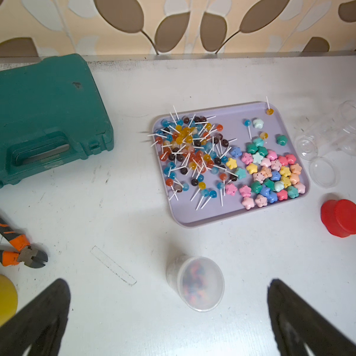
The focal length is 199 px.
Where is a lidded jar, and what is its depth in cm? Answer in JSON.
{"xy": [196, 283], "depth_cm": 23.1}
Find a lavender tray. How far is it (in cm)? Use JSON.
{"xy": [196, 216], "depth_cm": 37.4}
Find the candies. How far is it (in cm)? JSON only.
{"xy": [231, 162], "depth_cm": 40.5}
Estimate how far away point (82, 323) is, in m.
0.301
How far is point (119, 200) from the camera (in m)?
0.364
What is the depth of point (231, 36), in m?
0.506
